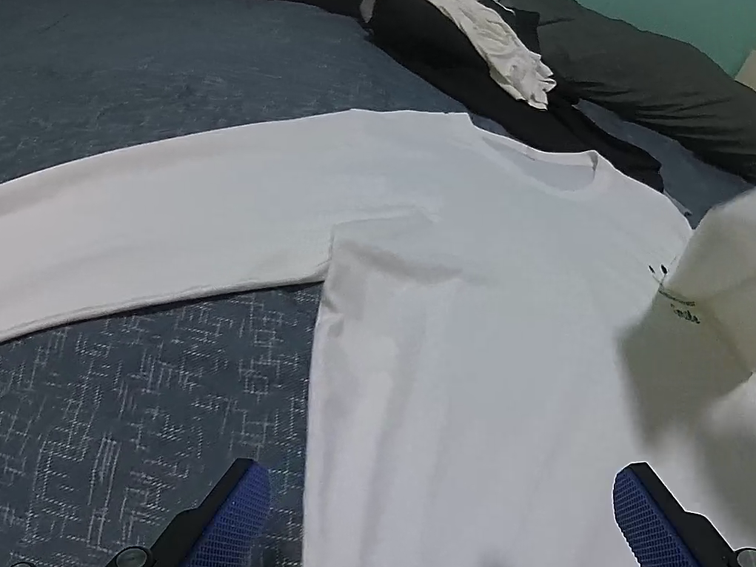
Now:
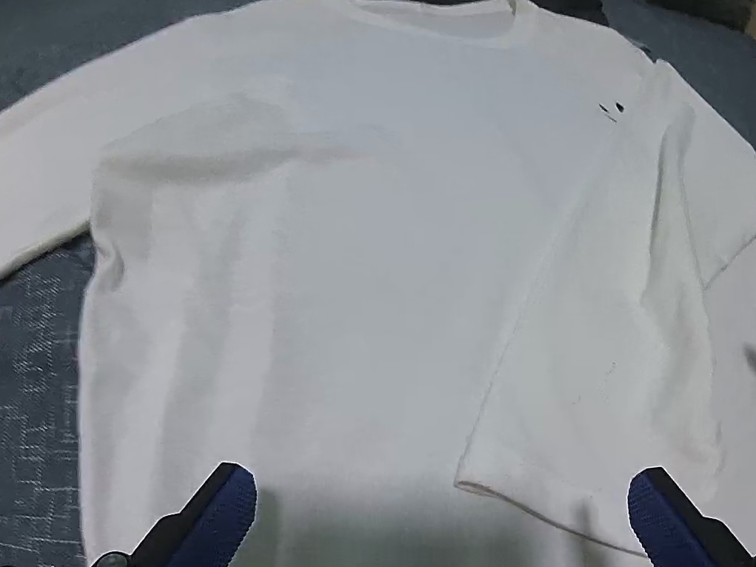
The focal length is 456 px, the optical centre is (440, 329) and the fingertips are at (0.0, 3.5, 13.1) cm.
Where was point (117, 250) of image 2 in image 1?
[342, 309]
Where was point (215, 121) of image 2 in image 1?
[404, 229]
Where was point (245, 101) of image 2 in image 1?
[422, 217]
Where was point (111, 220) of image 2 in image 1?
[340, 286]
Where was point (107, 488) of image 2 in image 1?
[329, 485]
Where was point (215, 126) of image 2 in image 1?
[405, 234]
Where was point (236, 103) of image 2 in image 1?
[416, 217]
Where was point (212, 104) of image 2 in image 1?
[398, 212]
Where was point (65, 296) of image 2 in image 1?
[289, 329]
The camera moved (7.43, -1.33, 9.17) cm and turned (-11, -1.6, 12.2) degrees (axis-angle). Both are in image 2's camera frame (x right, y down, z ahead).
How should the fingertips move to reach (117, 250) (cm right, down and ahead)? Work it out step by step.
Same point in image 1: (342, 309)
Lens distortion: too large to triangulate
Depth by eye ≈ 14.6 cm
Right of the camera ≈ -12.8 cm
Down from the camera ≈ -3.2 cm
Offset = (right, down, depth) − fingertips = (-12.8, -3.2, 14.6) − (0.0, 3.5, 13.1) = (-12.8, -6.7, 1.5) cm
Between the fingers? no
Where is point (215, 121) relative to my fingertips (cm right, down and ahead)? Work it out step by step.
Same point in image 1: (404, 229)
Lens distortion: too large to triangulate
Depth by eye ≈ 18.6 cm
Right of the camera ≈ -11.0 cm
Down from the camera ≈ -10.2 cm
Offset = (right, down, depth) − fingertips = (-11.0, -10.2, 18.6) − (0.0, 3.5, 13.1) = (-11.0, -13.7, 5.5) cm
Between the fingers? no
